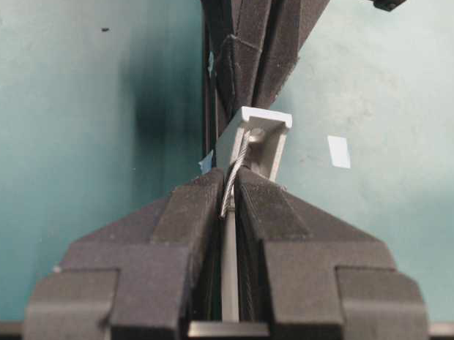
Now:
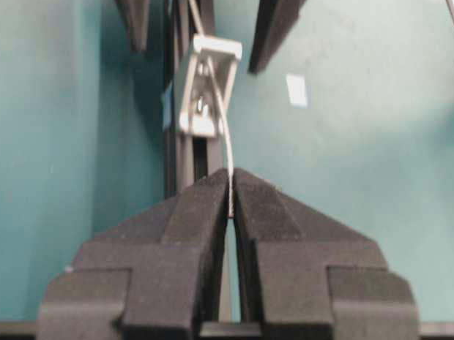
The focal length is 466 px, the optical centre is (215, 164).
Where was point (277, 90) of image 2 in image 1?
[318, 150]
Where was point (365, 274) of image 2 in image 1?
on the gripper
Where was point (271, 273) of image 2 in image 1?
moved
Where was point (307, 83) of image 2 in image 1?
[349, 143]
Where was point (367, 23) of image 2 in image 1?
[409, 79]
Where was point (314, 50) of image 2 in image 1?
[356, 108]
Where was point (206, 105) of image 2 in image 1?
hidden
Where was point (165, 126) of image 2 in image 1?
hidden
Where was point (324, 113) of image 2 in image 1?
[367, 174]
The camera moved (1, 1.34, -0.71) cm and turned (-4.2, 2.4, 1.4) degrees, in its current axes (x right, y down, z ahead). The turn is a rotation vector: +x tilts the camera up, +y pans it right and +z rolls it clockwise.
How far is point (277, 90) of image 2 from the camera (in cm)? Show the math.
Same point in image 1: (318, 150)
Lens distortion: small
Corrected for the turn = (318, 150) rotated by (4.2, -2.4, -1.4) degrees = (297, 114)
Disparity in y = 114 - 90 = 24 px
Pixels from centre = 114 - 164 = -50 px
Depth = (focal length · move down - pixels from centre · move ahead) / disparity = (466 · 1.34 - (-50) · (-0.71)) / 24 = (624.44 - 35.5) / 24 = 588.94 / 24 = 24.5 cm
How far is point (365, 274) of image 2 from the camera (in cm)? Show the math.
Same point in image 1: it moves with the camera, so can't triangulate
Depth ≈ 6.3 cm
